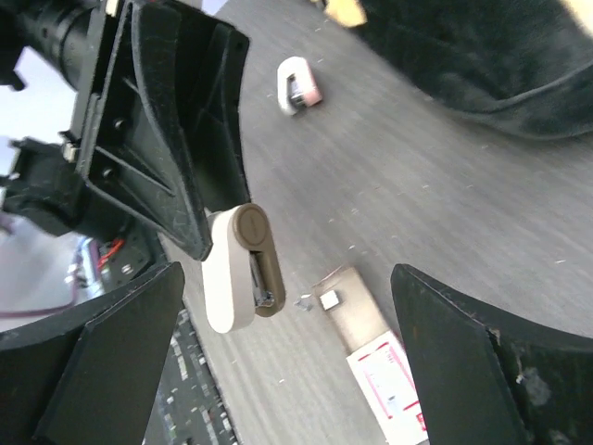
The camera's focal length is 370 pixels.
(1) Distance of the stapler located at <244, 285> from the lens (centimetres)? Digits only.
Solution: 18.9
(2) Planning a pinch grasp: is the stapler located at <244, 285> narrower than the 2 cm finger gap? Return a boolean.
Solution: false
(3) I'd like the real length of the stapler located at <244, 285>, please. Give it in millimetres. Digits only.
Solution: 60
